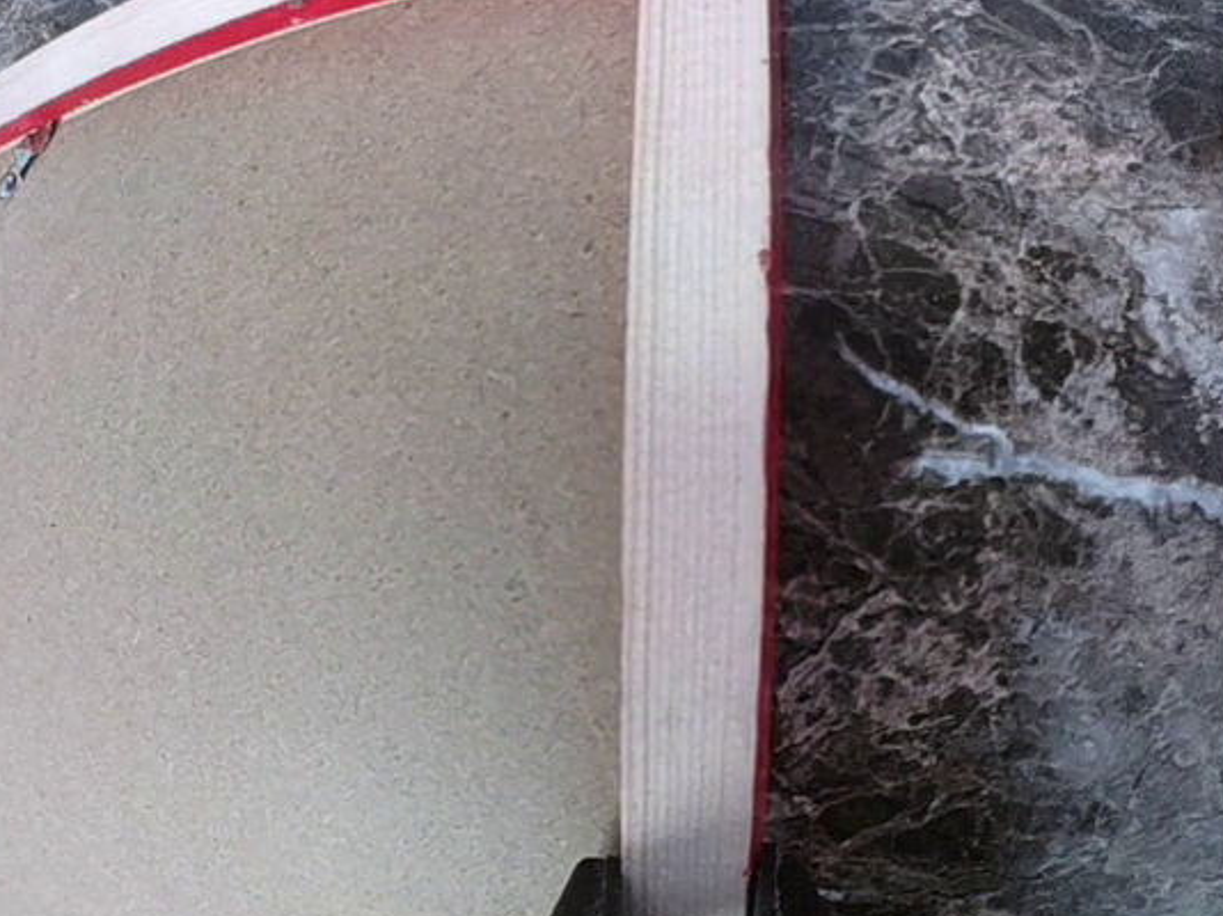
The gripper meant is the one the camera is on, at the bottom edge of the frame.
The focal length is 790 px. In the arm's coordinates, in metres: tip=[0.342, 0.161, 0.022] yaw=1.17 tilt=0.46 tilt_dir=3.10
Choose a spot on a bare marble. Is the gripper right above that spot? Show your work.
Bare marble: at (1105, 782)
Spot straight below the gripper: (699, 858)
Error right in the image ≈ 0.058 m
Error up in the image ≈ 0.010 m
Image right, in the arm's axes = (cos(yaw), sin(yaw)) = (cos(1.17), sin(1.17)) = (0.390, 0.921)
Image up, in the arm's axes = (-sin(yaw), cos(yaw)) = (-0.921, 0.390)
Move = error right × image right + error up × image up = 0.058 × (0.390, 0.921) + 0.010 × (-0.921, 0.390) = (0.013, 0.057) m
New position = tip + move = (0.342, 0.161) + (0.013, 0.057) = (0.355, 0.218) m
Distance to move = √(0.013² + 0.057²) = 0.058 m
Lined up (within 0.02 m)? 0.058 ≥ 0.02, so no
